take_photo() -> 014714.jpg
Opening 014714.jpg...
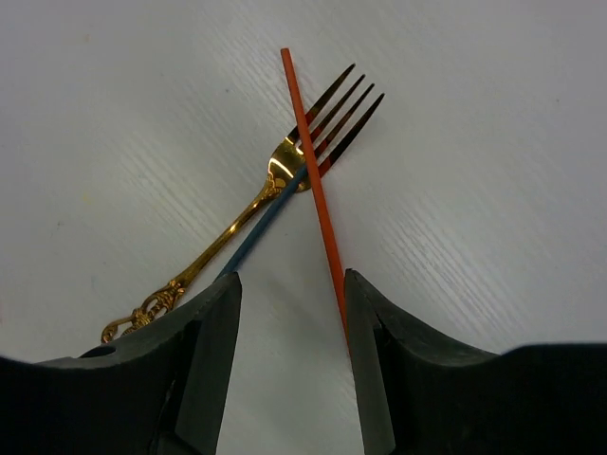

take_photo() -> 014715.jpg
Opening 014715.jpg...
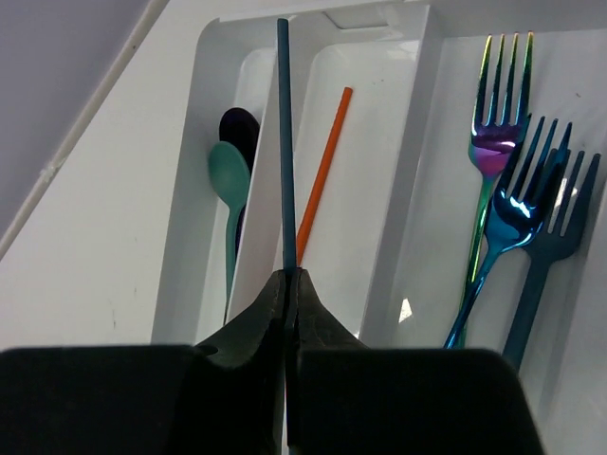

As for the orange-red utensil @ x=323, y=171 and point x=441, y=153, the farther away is the orange-red utensil @ x=323, y=171.
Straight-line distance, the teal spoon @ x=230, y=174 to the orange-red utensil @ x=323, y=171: 6 cm.
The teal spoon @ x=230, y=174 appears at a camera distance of 25 cm.
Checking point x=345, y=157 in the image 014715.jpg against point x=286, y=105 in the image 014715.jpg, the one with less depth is point x=286, y=105 in the image 014715.jpg.
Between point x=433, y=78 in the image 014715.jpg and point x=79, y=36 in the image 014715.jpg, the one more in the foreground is point x=433, y=78 in the image 014715.jpg.
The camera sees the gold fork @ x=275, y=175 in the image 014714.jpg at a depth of 19 cm.
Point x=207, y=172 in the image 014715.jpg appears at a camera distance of 26 cm.
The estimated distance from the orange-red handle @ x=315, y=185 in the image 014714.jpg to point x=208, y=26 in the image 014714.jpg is 9 cm.
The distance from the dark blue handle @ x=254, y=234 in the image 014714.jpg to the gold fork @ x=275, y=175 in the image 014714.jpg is 3 cm.
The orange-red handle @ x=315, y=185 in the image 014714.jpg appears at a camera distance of 18 cm.
